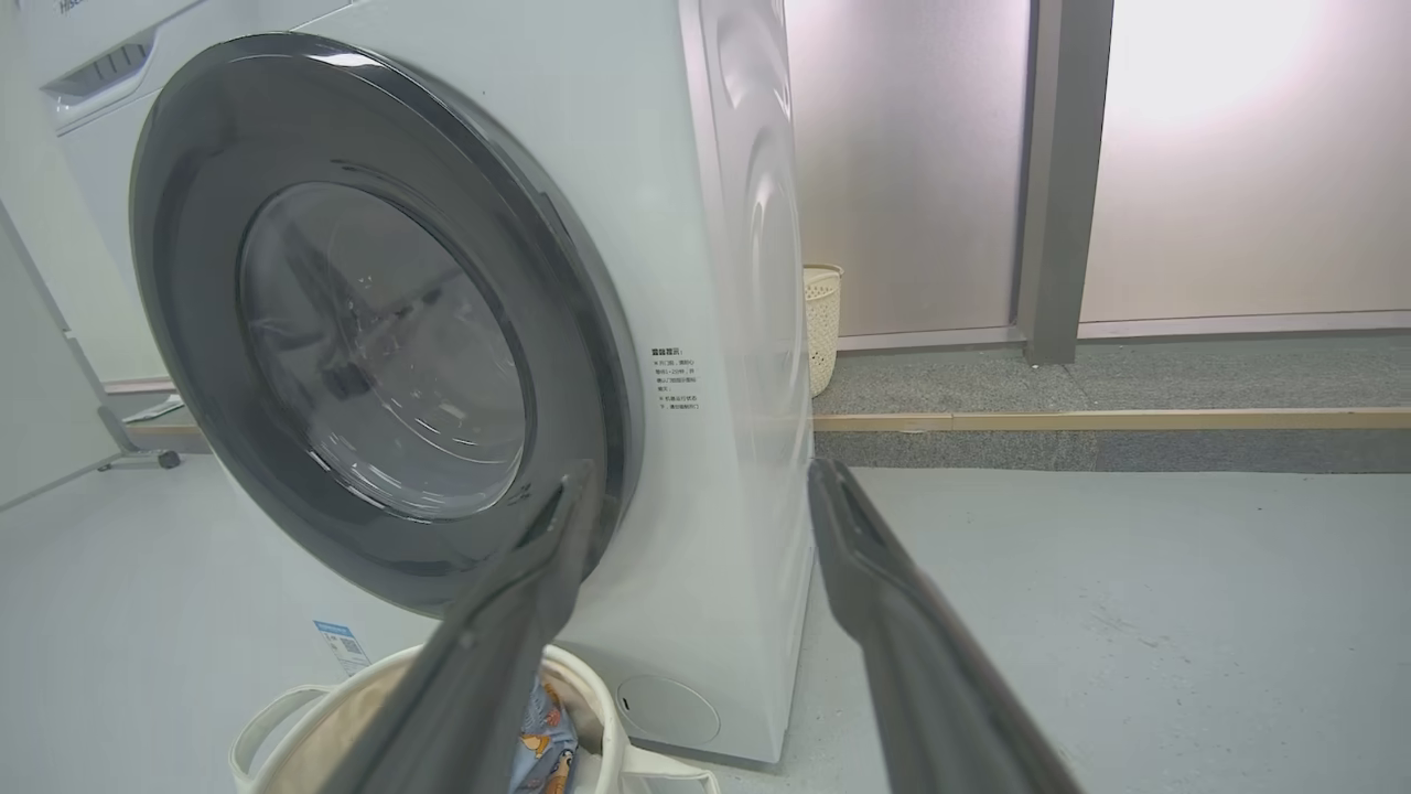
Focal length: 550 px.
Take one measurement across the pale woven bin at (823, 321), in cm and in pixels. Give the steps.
True size ≈ 25.8 cm
Opposite edges: (823, 265), (823, 389)
Apparent size = 389 − 265 = 124 px
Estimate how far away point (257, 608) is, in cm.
98.7
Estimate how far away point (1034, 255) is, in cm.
109.9
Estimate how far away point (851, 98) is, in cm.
111.9
